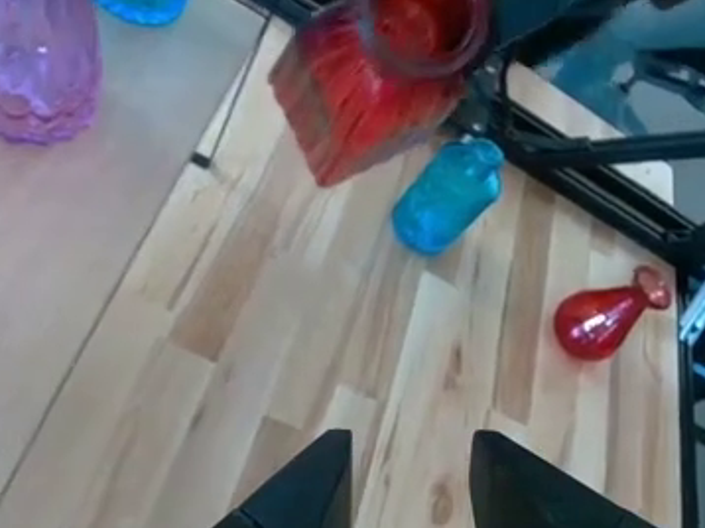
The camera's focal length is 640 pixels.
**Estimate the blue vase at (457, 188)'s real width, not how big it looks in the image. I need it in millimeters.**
roughly 60 mm

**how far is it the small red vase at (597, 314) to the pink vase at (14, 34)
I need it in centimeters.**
~50 cm

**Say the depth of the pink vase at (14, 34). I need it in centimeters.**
Somewhere near 25 cm.

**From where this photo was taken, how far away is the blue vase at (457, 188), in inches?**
Around 21 in.

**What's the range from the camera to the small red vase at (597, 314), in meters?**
Its depth is about 0.59 m.

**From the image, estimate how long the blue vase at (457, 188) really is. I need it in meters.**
It's about 0.12 m long.

